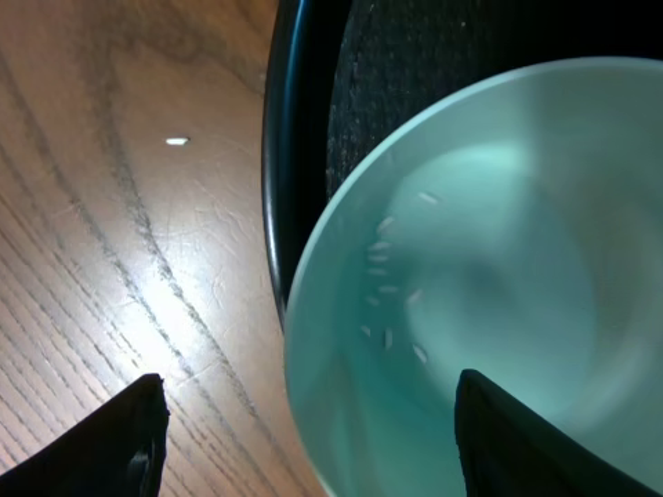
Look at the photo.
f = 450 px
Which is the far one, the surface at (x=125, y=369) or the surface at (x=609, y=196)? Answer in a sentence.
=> Between the surface at (x=125, y=369) and the surface at (x=609, y=196), the greater distance from the camera belongs to the surface at (x=125, y=369).
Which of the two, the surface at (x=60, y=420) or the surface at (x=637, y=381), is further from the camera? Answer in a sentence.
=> Of the surface at (x=60, y=420) and the surface at (x=637, y=381), the more distant from the viewpoint is the surface at (x=60, y=420).
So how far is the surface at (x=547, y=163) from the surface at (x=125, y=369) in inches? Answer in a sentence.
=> The vector from the surface at (x=547, y=163) to the surface at (x=125, y=369) has a length of 5.9 in.
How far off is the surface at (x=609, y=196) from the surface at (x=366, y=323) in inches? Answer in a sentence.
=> The surface at (x=366, y=323) and the surface at (x=609, y=196) sit about 3.0 in from each other.
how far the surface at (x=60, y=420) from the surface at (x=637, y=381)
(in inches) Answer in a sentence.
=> distance from the surface at (x=60, y=420) to the surface at (x=637, y=381) is roughly 7.6 in
